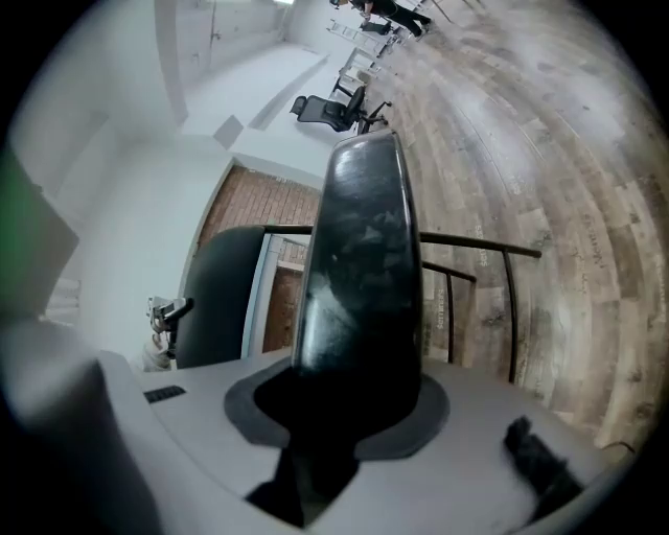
Question: How far into the scene is point (303, 184), counting from the camera, in centimeters? Tell me briefly.
Answer: Measured from the camera, point (303, 184) is 164.2 cm away.

Question: Please tell me the depth of point (440, 246) as seen from the camera. (Unit: centimeters) Answer in a sentence.
Answer: The distance between the camera and point (440, 246) comes out to 69.9 cm.

Question: How much distance lies between point (303, 184) and point (444, 252), point to point, in centimeters? Tell me briefly.
Answer: Point (303, 184) and point (444, 252) sit about 157.3 cm from each other.

Question: What distance is point (440, 224) from the camera at, in centimeters? Tell me briefly.
Answer: The z-distance from the camera to point (440, 224) is 71.5 cm.

Question: Does point (444, 252) fall at a range of less than 100 cm from the camera? Return a boolean.
Answer: True

Question: Estimate the camera's range to point (440, 308). (Unit: centimeters) Tell me briefly.
Answer: Along the camera's viewing axis, point (440, 308) is 63.5 cm out.

Question: Depth reading at point (440, 134), in centimeters? Tell me briefly.
Answer: The range from the camera to point (440, 134) is 74.2 cm.

